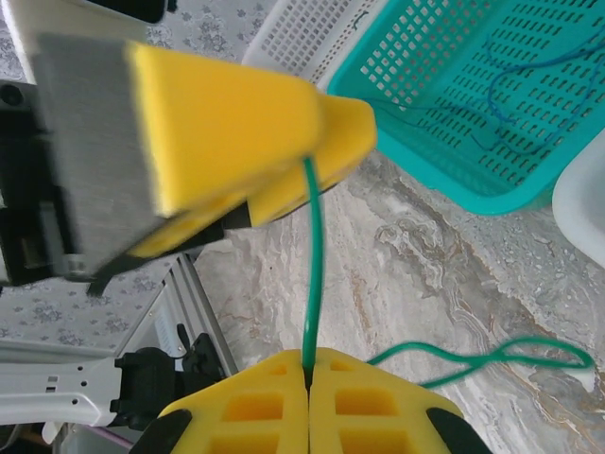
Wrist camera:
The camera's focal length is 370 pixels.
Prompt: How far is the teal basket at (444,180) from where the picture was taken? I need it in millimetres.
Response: around 268 mm

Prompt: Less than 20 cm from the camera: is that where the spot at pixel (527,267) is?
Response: no

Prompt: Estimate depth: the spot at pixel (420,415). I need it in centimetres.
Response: around 6 cm

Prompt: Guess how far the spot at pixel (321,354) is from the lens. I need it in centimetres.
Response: around 9 cm

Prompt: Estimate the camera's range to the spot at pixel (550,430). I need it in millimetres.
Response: around 263 mm

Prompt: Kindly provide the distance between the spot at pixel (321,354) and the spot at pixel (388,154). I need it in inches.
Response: around 10 in

